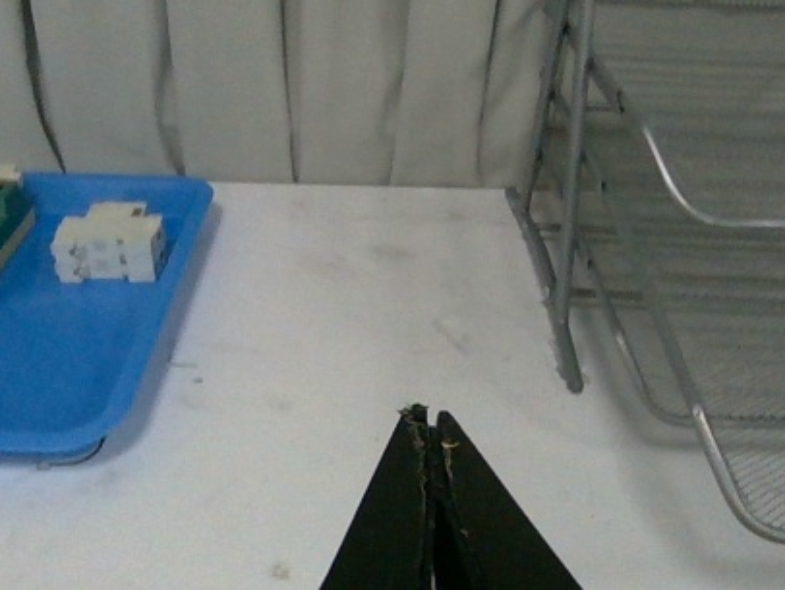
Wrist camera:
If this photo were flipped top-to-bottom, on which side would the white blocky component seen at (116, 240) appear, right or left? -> left
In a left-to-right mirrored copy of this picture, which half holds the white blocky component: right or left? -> right
